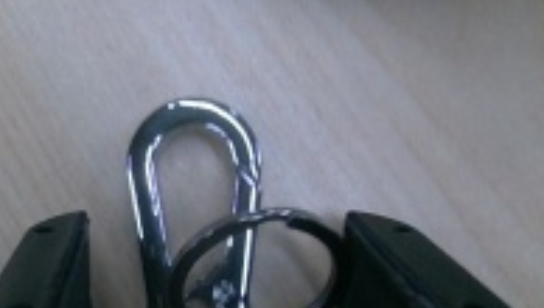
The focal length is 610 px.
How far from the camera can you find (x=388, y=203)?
0.116 m

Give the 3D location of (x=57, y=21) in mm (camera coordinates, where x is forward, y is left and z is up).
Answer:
(110, 39, 25)

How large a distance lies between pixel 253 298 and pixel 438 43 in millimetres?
59

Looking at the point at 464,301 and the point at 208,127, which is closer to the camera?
the point at 464,301

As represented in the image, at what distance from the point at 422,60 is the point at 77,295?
77 millimetres

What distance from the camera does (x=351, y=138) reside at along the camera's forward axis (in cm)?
11.7

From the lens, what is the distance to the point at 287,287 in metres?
0.107

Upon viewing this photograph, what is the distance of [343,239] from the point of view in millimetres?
99

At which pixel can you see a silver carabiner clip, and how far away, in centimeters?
[194, 239], 9.4 centimeters

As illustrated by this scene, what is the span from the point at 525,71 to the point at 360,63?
0.100 ft

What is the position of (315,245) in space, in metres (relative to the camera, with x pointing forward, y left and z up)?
(0.113, -0.008, -0.017)

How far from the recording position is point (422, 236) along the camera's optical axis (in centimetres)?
8.9

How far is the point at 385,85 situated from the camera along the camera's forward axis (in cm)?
11.9

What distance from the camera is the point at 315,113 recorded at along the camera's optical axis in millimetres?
116

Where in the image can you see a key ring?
[256,275]

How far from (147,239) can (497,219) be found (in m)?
0.065

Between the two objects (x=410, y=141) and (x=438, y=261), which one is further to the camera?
(x=410, y=141)

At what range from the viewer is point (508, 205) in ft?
0.394
